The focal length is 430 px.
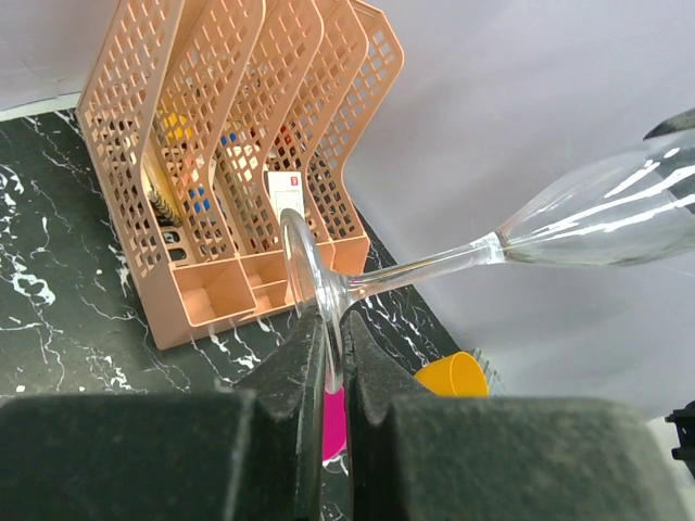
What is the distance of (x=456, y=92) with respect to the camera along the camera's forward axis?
0.702 metres

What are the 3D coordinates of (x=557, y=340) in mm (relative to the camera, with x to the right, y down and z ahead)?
(416, 147, 806)

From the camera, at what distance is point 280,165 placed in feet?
2.112

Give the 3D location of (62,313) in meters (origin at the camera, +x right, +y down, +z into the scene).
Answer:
(-0.279, 0.050, 0.424)

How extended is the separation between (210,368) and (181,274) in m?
0.126

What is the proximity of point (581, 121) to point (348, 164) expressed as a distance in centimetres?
40.7

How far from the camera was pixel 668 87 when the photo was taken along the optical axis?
574mm

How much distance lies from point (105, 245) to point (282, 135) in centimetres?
29.2

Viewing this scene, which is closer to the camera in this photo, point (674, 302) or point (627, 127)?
point (627, 127)

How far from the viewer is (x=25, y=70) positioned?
0.460 m

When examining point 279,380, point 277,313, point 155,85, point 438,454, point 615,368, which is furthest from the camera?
point 615,368

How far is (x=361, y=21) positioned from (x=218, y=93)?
0.795 feet

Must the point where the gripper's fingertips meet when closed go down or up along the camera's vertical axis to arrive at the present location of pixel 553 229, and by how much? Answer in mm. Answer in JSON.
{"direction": "up", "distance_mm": 33}

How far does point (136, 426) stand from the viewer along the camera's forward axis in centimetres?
3.2

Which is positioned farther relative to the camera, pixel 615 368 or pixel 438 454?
pixel 615 368

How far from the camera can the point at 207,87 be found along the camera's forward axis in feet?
1.551

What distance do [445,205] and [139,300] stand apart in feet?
1.801

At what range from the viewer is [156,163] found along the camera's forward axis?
0.527m

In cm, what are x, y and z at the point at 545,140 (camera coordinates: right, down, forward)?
(33.0, -19.6, 67.5)

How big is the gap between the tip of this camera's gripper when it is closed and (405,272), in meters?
0.042

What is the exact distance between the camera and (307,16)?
1.537 ft

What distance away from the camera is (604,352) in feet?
2.536

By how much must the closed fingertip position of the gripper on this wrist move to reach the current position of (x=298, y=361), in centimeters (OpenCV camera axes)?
(-0.7, 0.3, -5.6)

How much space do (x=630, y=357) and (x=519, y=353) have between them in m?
0.188

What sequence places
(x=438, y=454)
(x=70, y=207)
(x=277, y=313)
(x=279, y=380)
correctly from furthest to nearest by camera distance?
(x=277, y=313) > (x=70, y=207) > (x=279, y=380) > (x=438, y=454)

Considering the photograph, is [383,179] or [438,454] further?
[383,179]

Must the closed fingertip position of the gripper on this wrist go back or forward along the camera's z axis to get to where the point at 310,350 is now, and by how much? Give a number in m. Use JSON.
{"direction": "back", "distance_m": 0.048}
